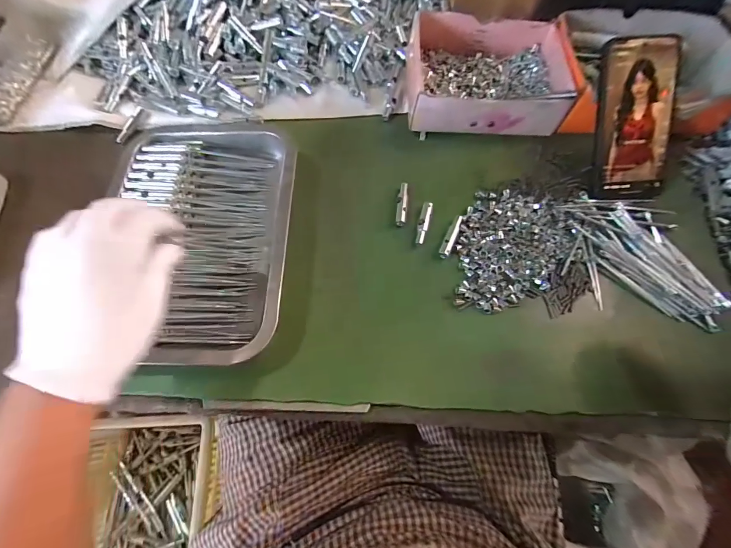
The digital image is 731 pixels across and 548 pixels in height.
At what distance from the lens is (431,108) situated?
0.379 meters

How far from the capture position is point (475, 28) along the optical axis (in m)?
0.403

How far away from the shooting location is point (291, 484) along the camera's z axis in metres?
0.393

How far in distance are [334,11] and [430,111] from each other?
0.209 metres

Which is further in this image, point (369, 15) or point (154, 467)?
point (154, 467)

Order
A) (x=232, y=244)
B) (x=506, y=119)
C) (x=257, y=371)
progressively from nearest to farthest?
1. (x=257, y=371)
2. (x=232, y=244)
3. (x=506, y=119)

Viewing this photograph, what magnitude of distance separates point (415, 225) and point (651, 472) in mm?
574

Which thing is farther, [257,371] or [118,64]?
[118,64]

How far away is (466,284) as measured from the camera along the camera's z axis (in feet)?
1.122

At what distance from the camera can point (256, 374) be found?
1.008 feet

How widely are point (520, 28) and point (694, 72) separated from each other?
8.34 inches

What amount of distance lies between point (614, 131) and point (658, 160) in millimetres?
56

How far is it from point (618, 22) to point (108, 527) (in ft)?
3.917

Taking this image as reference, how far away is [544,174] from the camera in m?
0.385

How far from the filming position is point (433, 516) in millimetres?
346

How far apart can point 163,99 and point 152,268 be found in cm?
30.1

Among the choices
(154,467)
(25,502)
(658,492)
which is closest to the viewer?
(25,502)

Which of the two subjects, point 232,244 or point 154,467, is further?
point 154,467

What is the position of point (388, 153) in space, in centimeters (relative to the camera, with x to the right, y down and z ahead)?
(2.7, -14.3, 40.5)

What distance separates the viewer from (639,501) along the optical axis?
21.18 inches

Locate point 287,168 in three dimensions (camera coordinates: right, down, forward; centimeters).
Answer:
(-8.1, -10.9, 35.3)

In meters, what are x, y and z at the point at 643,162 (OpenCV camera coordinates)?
(0.296, -0.118, 0.362)

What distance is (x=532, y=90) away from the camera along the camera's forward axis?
0.409 meters
